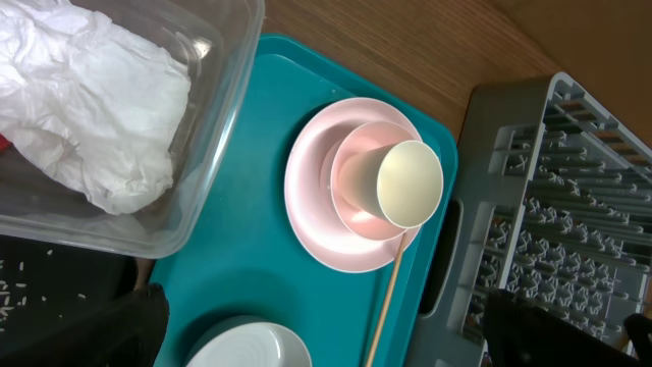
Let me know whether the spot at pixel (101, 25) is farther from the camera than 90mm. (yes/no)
Yes
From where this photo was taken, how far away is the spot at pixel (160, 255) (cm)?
It's roughly 19.0cm from the lens.
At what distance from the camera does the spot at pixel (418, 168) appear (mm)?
Close to 292mm.
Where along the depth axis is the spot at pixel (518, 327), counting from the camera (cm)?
I'd say 7.9cm.
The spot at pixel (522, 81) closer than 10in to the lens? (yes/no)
No
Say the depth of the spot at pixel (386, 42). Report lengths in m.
Estimated at 0.386m.
